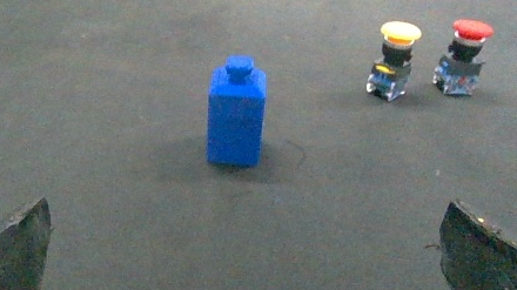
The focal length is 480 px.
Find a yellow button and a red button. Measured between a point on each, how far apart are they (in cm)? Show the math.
Yellow button: pixel (400, 33), depth ~ 48.1 cm
Red button: pixel (470, 28), depth ~ 49.6 cm
Offset across the image ~ 8.1 cm
Depth offset = 49.6 - 48.1 = 1.5 cm
Straight-line distance = sqrt(offset across the image**2 + depth offset**2) = sqrt(8.1**2 + 1.5**2) = 8.2 cm
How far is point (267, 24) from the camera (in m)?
0.722
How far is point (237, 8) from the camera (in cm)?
78.0
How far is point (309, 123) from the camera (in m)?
0.471
